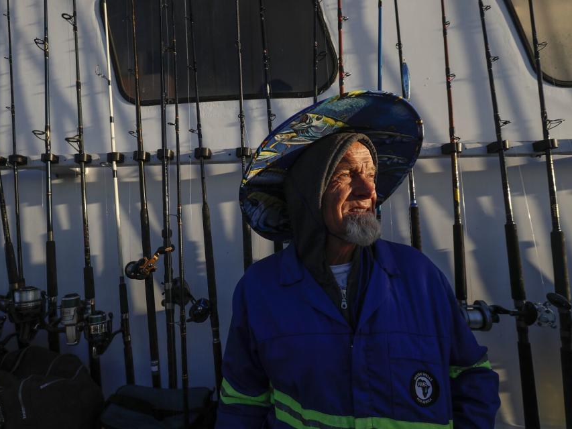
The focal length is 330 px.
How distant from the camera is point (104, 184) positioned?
2839 mm

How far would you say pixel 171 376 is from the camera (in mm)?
2179

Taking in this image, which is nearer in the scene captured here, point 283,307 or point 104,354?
point 283,307

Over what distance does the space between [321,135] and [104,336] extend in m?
2.01

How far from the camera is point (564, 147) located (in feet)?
7.98

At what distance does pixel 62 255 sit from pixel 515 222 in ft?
12.4

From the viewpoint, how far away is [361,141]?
4.11 feet

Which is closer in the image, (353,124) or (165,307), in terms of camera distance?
(353,124)

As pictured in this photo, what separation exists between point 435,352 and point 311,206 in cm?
63

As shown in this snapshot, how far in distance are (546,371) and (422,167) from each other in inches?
71.7

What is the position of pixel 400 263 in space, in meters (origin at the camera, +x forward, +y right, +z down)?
(1.23, 0.43, 0.18)

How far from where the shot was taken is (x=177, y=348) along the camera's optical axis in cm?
271

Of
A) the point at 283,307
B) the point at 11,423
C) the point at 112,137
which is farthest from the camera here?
the point at 112,137

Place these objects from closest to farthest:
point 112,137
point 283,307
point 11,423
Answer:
point 283,307 < point 11,423 < point 112,137

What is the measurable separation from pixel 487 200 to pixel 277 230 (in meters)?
1.98

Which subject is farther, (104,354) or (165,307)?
(104,354)

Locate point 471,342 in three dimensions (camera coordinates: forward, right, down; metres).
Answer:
(1.13, 0.63, 0.44)

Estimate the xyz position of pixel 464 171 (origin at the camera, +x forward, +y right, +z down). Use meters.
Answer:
(2.67, 1.43, -0.35)

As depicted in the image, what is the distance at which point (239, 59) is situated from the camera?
2549mm

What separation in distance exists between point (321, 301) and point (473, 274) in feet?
6.68

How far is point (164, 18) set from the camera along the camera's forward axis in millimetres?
2869

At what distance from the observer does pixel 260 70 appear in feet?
9.36

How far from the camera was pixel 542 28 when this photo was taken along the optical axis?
9.06 feet
